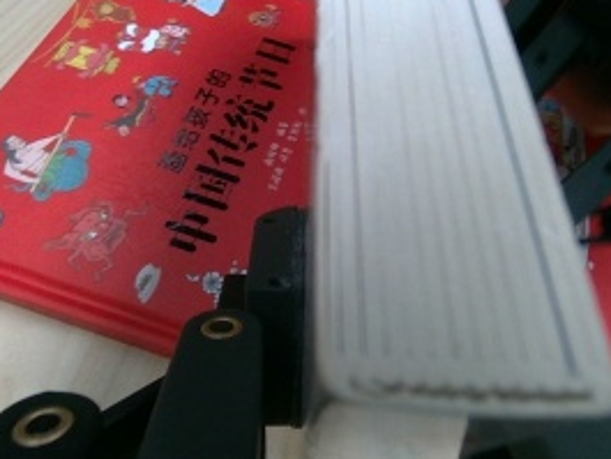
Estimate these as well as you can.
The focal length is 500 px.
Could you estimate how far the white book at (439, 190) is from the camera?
2.5 inches, roughly.
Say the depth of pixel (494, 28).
It's 3.0 inches away.
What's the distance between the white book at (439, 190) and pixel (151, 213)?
It comes to 5.0 inches.
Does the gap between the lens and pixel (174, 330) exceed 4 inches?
yes
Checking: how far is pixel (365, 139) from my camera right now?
Pixel (365, 139) sits about 2.6 inches away.
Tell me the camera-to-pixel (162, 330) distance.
Close to 6.0 inches.
